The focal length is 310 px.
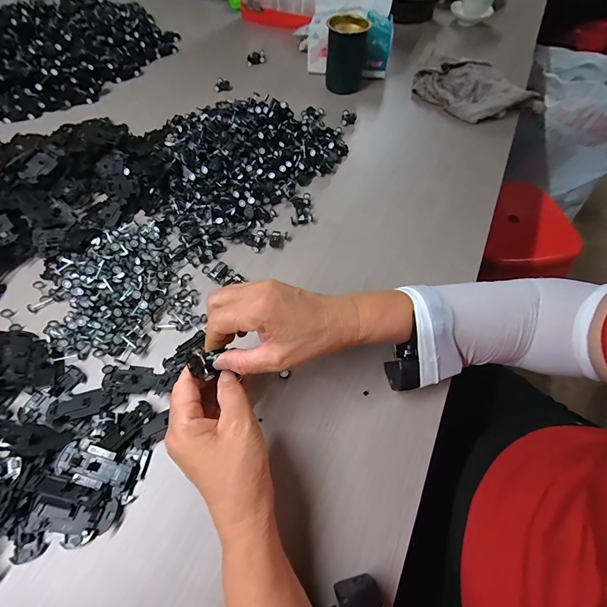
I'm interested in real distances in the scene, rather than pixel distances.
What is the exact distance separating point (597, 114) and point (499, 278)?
44.5 cm

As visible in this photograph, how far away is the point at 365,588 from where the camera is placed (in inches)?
9.27

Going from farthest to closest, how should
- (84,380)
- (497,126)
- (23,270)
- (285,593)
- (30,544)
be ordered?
(497,126)
(23,270)
(84,380)
(30,544)
(285,593)

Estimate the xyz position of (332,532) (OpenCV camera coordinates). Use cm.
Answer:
(2.5, 20.0, 27.3)

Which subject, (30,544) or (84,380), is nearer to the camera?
(30,544)

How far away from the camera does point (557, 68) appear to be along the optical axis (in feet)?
2.945

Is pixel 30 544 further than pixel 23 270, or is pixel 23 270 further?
pixel 23 270

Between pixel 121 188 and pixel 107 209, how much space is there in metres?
0.037

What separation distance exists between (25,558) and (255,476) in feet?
0.715

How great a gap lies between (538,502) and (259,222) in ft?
1.428

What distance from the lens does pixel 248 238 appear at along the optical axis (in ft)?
1.367

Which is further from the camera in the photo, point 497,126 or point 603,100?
point 603,100

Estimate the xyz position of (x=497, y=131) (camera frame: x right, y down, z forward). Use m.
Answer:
(0.369, -0.328, 0.596)

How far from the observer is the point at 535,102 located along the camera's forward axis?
572 mm

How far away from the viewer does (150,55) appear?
26.07 inches

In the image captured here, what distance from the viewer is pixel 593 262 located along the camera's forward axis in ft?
4.580

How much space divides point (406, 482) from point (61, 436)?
0.331 meters

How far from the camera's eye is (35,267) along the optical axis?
15.68 inches

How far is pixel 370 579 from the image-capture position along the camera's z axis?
242 mm

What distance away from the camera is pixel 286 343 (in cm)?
25.3

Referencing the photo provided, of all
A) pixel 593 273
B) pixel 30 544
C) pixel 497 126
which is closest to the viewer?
pixel 30 544

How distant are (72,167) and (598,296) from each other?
0.654m

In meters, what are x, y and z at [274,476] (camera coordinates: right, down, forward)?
(-0.027, 0.161, 0.290)
